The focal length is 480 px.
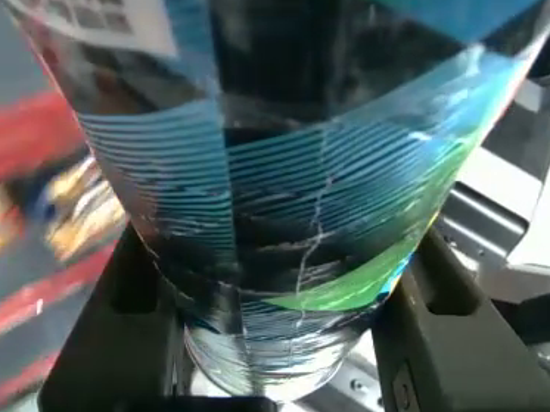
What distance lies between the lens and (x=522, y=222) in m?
0.476

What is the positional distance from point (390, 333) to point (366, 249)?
0.110 feet

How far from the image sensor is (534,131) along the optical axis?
514 millimetres

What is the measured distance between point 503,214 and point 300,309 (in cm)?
45.3

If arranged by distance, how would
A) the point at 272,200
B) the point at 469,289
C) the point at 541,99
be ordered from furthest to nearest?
the point at 541,99, the point at 469,289, the point at 272,200

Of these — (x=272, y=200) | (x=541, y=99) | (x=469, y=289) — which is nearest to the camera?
(x=272, y=200)

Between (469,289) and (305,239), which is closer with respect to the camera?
(305,239)

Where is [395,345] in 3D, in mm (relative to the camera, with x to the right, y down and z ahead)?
(21, 25, 88)

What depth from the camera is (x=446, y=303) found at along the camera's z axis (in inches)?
3.35

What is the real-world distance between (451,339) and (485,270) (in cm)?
44.3

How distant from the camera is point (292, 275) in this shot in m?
0.066

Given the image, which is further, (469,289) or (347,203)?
(469,289)

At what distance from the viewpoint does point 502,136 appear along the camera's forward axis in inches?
19.93

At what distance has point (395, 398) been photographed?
8.6 centimetres

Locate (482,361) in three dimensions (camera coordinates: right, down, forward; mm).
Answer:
(30, 23, 73)

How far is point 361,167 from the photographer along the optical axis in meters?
0.050

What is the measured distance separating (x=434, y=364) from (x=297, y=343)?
24mm

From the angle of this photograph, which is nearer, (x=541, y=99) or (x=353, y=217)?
(x=353, y=217)

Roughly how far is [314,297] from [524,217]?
0.467 metres

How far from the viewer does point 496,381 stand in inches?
2.75

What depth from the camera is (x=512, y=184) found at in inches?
19.17

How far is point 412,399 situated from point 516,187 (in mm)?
462

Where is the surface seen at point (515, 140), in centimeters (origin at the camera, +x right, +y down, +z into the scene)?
(24.1, -6.7, 50.6)
